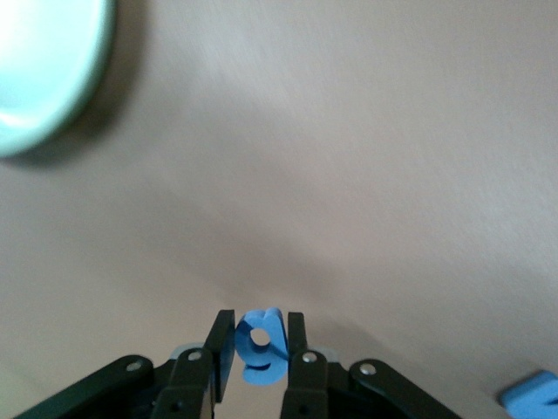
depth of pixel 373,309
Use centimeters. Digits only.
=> 20.1
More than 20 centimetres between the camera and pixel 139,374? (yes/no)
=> No.
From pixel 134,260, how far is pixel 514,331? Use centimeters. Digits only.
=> 23.8
